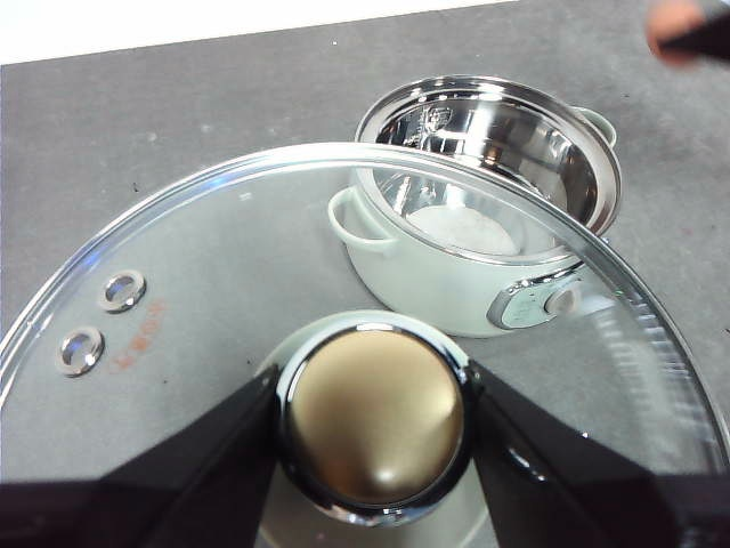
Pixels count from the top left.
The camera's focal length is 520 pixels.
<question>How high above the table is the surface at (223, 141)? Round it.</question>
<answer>approx. 0 cm</answer>
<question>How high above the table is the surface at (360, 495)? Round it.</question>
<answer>approx. 34 cm</answer>
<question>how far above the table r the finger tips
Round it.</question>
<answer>approx. 31 cm</answer>
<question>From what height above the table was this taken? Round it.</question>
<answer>approx. 44 cm</answer>
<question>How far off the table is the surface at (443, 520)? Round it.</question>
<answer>approx. 33 cm</answer>
